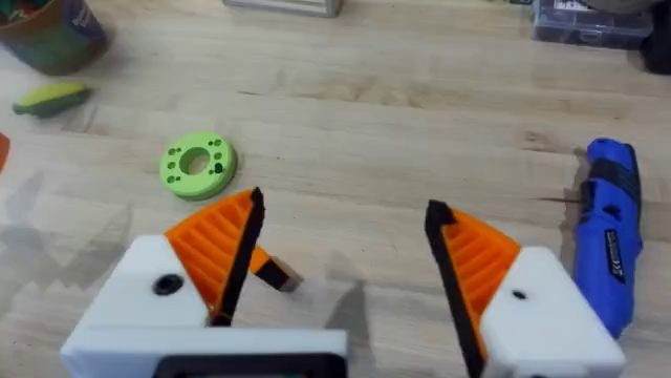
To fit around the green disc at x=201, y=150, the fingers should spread 8.5 centimetres.
